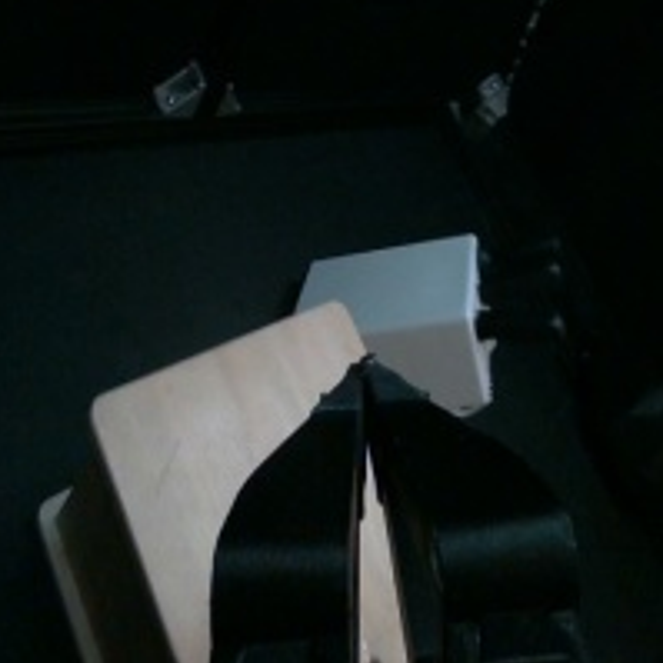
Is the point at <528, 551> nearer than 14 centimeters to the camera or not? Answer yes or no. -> Yes
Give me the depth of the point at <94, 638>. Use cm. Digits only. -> 22.5
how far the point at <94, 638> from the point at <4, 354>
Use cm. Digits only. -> 11.0
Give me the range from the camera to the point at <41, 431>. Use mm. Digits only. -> 254
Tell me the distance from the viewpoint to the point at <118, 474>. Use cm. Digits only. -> 18.3
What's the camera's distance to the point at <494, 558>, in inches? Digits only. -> 2.8
